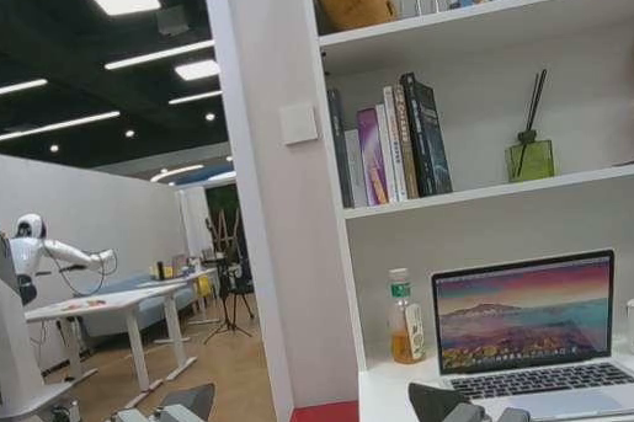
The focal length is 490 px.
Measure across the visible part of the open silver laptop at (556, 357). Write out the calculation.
Actual span ~ 24.5 cm
Edges: (543, 260), (564, 417)
Span in pixels = sqrt((564 - 543)**2 + (417 - 260)**2) = 158 px
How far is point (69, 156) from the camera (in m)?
6.785
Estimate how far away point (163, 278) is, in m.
5.538
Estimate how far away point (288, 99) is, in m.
1.221
